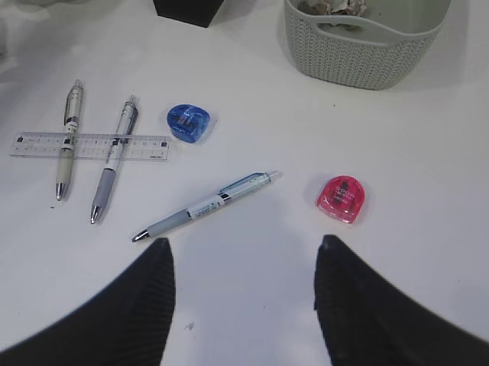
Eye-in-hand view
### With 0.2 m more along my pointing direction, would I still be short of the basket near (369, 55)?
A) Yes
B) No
A

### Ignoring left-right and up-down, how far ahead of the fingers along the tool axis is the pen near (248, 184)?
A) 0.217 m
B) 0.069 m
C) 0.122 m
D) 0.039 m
A

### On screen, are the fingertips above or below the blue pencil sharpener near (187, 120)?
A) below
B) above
A

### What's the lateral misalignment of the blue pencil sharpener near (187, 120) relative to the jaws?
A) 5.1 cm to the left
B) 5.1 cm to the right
A

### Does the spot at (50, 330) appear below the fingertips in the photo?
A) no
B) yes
B

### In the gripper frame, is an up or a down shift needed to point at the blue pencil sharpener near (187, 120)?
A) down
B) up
A

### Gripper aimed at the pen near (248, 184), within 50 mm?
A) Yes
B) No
B

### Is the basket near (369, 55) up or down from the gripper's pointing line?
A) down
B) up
B

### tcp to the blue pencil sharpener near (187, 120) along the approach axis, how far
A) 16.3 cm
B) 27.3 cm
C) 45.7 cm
B

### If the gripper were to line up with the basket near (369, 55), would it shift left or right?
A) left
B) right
B

